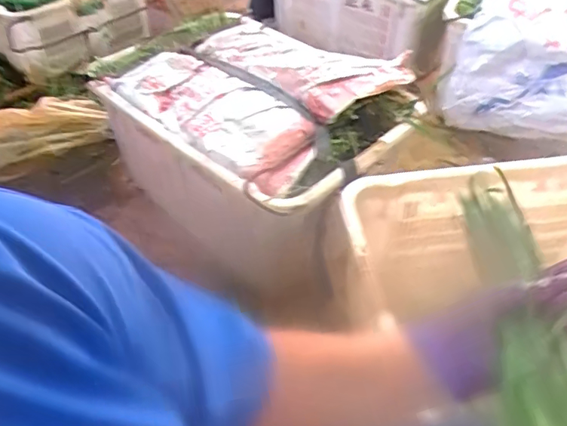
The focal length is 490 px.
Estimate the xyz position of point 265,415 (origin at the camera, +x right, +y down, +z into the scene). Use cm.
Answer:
(-1.5, 17.4, 42.2)

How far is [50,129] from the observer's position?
1.35m

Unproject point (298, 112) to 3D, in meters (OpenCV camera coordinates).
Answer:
(0.030, -0.204, 0.991)

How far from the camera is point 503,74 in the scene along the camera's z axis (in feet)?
4.57

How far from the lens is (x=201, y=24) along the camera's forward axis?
4.835ft

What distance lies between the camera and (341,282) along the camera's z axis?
109.4 centimetres

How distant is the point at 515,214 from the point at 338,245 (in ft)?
1.82

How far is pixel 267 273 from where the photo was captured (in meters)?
1.10

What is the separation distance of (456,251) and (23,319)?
3.165ft

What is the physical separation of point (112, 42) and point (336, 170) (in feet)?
3.86

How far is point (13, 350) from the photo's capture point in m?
0.19

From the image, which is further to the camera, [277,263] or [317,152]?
[277,263]

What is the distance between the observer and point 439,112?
1475 millimetres

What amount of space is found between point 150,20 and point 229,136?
1195mm

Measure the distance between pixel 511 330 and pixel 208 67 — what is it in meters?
0.97

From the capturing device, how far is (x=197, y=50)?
1.27 meters

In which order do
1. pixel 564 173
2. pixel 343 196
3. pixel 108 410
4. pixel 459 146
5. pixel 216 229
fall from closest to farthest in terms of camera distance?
pixel 108 410
pixel 343 196
pixel 564 173
pixel 216 229
pixel 459 146

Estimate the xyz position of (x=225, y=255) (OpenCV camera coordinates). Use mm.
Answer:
(-136, 100, 1153)

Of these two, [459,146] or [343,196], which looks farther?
[459,146]

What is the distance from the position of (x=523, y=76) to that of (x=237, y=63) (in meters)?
0.82

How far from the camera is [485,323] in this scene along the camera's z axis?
1.320 feet

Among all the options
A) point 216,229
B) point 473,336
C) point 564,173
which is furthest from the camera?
point 216,229

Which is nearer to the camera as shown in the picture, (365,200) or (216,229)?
(365,200)
